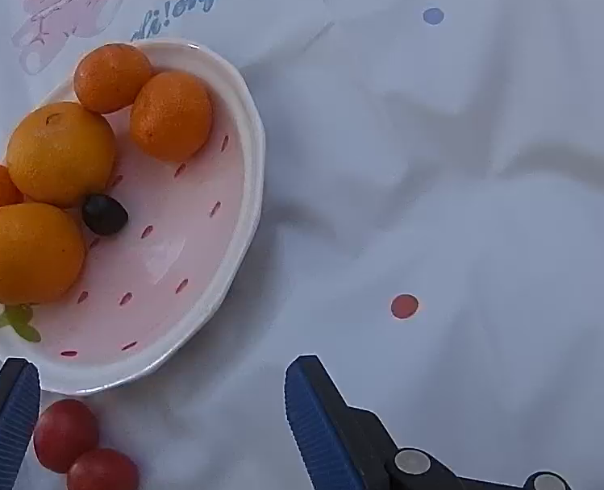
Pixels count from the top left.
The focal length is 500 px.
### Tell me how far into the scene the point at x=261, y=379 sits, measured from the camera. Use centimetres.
around 19.1cm

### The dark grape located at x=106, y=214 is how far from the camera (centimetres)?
around 24.3cm

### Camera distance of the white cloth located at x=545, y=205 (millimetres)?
around 182mm

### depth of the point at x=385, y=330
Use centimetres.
around 18.3cm

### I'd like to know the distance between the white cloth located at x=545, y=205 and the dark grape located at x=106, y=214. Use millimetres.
around 209mm

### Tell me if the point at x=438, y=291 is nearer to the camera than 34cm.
yep

